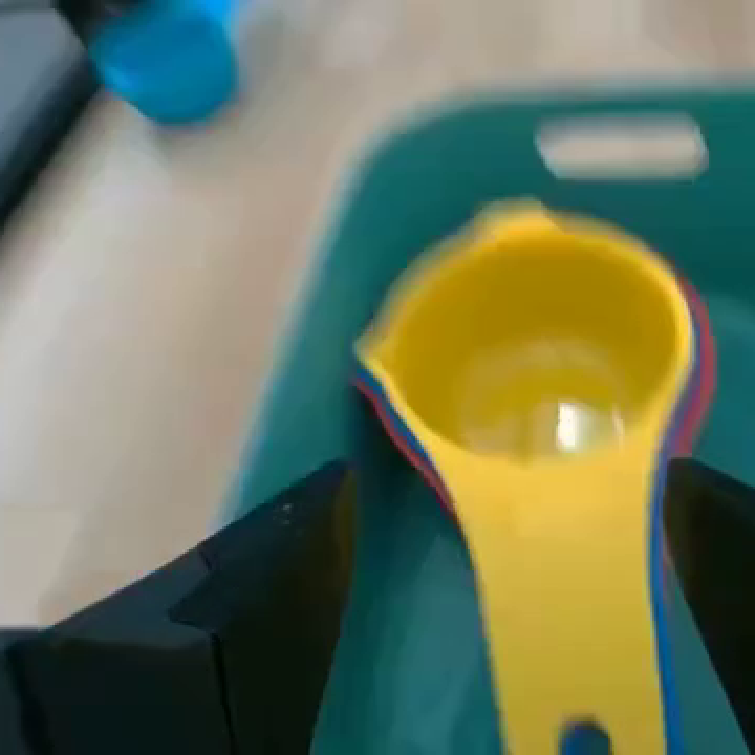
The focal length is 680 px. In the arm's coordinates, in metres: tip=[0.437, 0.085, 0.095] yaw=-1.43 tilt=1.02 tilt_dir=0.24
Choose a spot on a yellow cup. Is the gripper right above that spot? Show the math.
Yellow cup: pixel (527, 342)
Spot straight below the gripper: (524, 585)
Error right in the image ≈ 0.006 m
Error up in the image ≈ 0.083 m
Image right, in the arm's axes = (cos(yaw), sin(yaw)) = (cos(-1.43), sin(-1.43)) = (0.140, -0.990)
Image up, in the arm's axes = (-sin(yaw), cos(yaw)) = (0.990, 0.140)
Move = error right × image right + error up × image up = 0.006 × (0.140, -0.990) + 0.083 × (0.990, 0.140) = (0.083, 0.006) m
Target = tip + move = (0.437, 0.085) + (0.083, 0.006) = (0.520, 0.091) m
Length of the move = √(0.083² + 0.006²) = 0.083 m
Lined up (within 0.02 m)? 0.083 ≥ 0.02, so no
